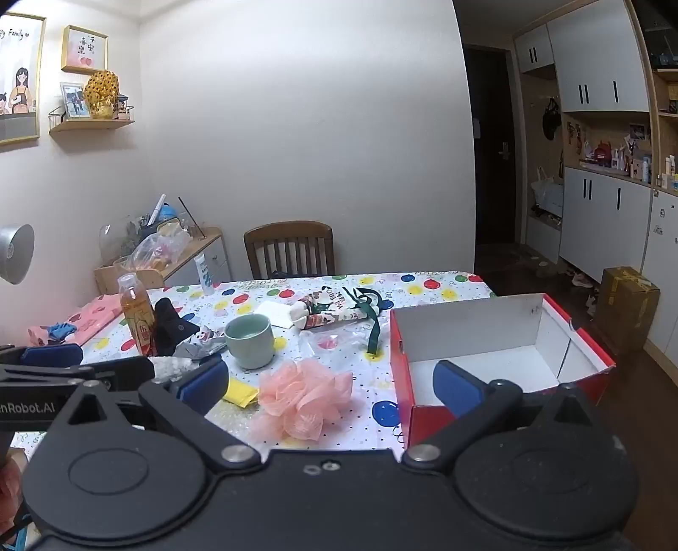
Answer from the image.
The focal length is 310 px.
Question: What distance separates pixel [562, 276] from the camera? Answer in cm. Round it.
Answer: It's 228 cm away.

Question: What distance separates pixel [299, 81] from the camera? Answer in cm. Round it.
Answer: It's 123 cm away.

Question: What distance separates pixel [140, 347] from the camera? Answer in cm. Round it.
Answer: It's 58 cm away.

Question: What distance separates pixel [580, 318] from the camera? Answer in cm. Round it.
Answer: It's 170 cm away.

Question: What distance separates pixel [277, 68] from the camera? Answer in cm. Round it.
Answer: It's 120 cm away.

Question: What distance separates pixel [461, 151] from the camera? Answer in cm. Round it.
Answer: It's 133 cm away.

